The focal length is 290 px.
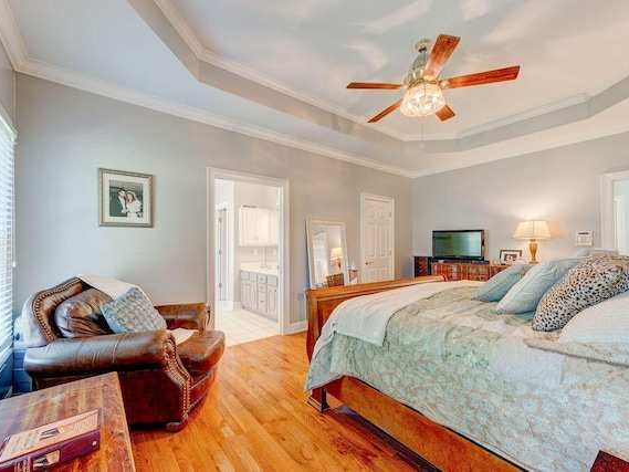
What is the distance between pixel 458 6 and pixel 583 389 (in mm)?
2426

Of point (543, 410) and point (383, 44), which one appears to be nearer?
point (543, 410)

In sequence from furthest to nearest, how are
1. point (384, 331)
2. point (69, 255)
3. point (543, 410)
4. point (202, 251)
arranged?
point (202, 251) → point (69, 255) → point (384, 331) → point (543, 410)

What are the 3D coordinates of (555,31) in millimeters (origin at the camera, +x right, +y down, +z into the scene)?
(1912, -1624, 2346)

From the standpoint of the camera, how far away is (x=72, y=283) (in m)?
2.17

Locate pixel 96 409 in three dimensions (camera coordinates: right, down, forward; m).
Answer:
(-0.78, 0.62, 1.05)

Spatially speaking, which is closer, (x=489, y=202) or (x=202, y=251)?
(x=202, y=251)

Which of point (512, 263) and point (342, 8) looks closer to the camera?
point (342, 8)

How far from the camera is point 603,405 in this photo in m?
0.92

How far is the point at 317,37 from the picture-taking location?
2.40 m

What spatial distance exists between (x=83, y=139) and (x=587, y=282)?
11.8ft

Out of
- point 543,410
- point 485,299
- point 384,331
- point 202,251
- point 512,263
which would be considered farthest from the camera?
point 512,263

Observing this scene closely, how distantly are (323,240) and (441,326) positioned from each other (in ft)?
9.53

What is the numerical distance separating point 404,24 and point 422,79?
0.44 m

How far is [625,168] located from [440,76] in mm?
2620

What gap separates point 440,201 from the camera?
5354 mm

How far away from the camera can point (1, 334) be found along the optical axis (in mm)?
1874

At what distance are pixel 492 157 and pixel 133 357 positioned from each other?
529 cm

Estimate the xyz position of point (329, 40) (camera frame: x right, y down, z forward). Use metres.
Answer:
(0.13, -1.63, 2.44)

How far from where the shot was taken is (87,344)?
176 cm

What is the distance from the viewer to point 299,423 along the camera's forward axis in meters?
1.98

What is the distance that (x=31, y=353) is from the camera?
1.74 metres

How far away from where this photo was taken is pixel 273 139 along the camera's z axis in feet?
12.4
